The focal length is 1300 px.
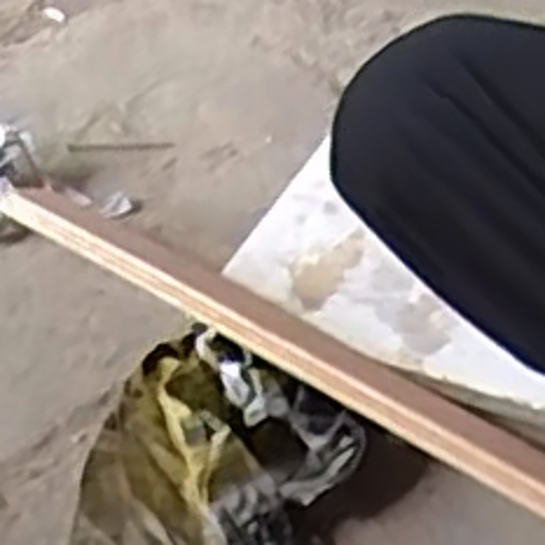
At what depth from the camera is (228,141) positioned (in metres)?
1.083

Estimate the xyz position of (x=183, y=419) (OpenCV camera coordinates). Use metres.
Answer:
(-0.051, 0.083, 0.744)

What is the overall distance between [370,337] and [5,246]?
287mm

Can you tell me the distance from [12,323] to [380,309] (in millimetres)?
253

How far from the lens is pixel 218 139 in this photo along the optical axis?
3.564ft

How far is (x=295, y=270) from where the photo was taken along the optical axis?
0.917m

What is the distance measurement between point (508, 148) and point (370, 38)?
0.659 metres

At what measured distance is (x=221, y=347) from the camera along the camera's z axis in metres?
0.818

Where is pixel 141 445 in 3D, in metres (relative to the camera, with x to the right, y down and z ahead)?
(-0.075, 0.099, 0.753)

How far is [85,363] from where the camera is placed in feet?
2.844

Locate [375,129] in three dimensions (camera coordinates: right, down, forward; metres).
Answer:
(0.047, -0.065, 0.595)

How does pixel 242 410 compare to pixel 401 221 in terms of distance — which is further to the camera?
pixel 242 410

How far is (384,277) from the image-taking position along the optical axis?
90.0 centimetres

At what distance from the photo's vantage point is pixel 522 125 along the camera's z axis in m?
0.592

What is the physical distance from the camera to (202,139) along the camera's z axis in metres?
1.088

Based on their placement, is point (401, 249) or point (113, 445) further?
point (113, 445)

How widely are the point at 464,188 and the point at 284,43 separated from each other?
2.135 feet

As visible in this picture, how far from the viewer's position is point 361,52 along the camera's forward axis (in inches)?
47.60

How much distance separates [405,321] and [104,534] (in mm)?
261

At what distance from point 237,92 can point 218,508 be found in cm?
51.0
